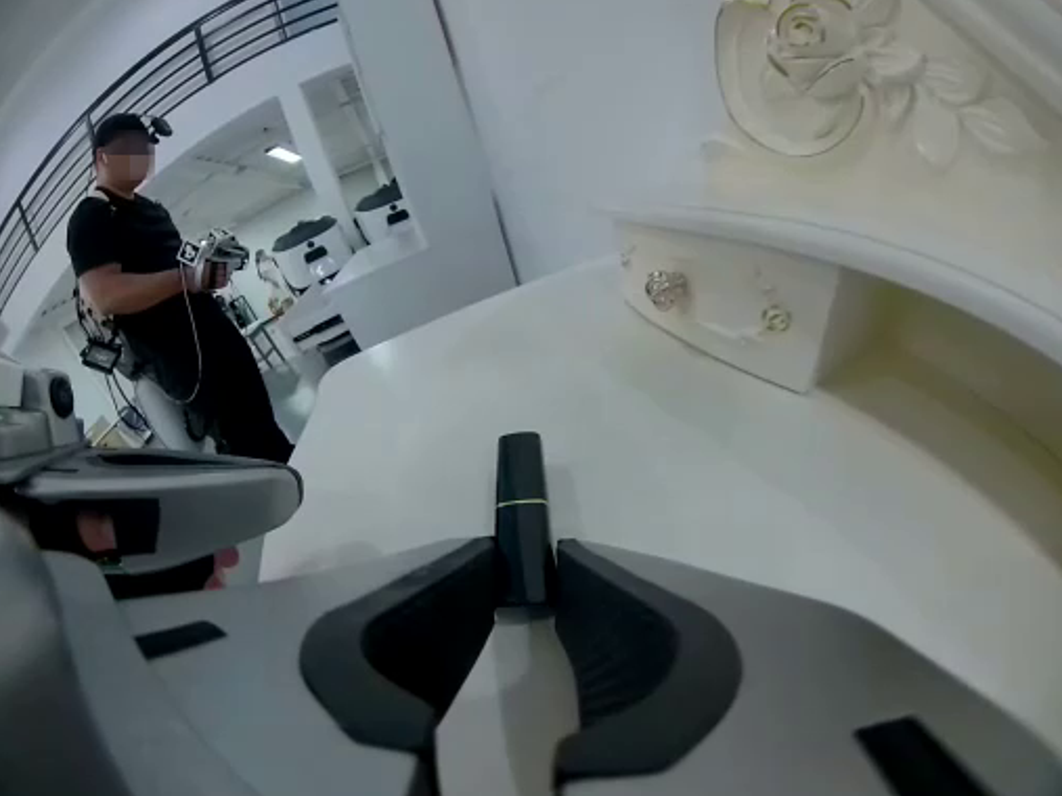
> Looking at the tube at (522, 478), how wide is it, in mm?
~21 mm
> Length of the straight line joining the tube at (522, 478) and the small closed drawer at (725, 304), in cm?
~13.7 cm
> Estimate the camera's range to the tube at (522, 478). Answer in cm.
~12.2 cm
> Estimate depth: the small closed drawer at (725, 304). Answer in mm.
~150 mm
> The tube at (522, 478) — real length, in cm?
~6.8 cm
